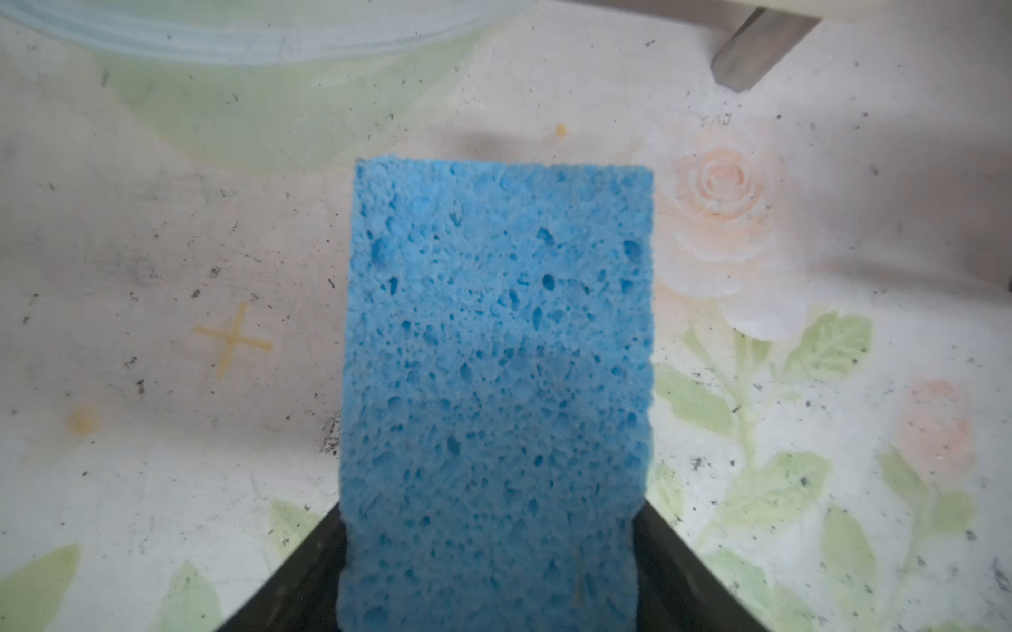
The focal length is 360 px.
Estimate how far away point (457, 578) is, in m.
0.08
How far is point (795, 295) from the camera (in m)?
0.18
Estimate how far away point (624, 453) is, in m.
0.08
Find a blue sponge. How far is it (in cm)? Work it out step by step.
Position in the image: (499, 355)
Edges: (342, 393), (650, 406)
Span in the image = sqrt((650 - 342)**2 + (406 - 393)**2) = 308 px
True span ~ 7.2 cm
Depth = focal length * true span / span in the image = 360 * 7.2 / 308 = 8.4 cm
